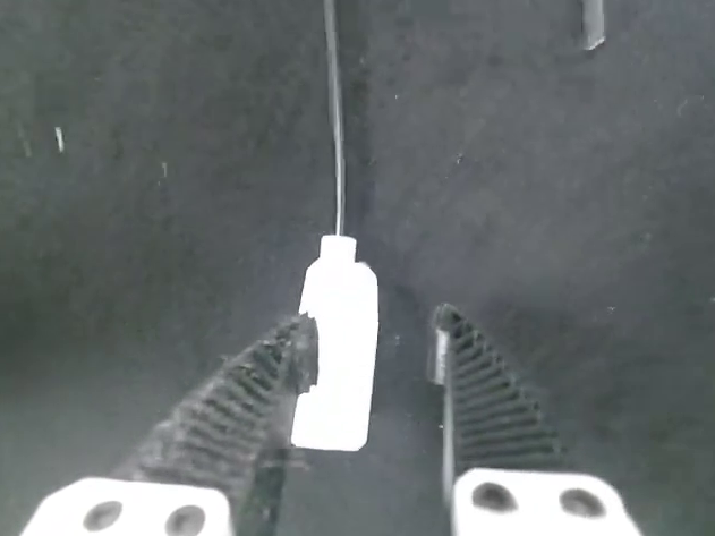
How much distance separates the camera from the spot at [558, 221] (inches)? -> From where the picture was taken, the spot at [558, 221] is about 6.3 inches away.
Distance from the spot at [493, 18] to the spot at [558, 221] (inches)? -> The spot at [558, 221] and the spot at [493, 18] are 2.5 inches apart.
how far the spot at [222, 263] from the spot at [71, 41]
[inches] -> Between the spot at [222, 263] and the spot at [71, 41], the distance is 3.0 inches.
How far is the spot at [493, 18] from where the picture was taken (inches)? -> Seen from the camera, the spot at [493, 18] lies at a depth of 5.9 inches.
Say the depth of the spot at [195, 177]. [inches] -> The distance between the lens and the spot at [195, 177] is 6.1 inches.
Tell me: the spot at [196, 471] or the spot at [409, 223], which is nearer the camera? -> Of the spot at [409, 223] and the spot at [196, 471], the one nearer the lens is the spot at [196, 471].
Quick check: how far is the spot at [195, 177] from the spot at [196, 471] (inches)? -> The 3D distance between the spot at [195, 177] and the spot at [196, 471] comes to 3.8 inches.
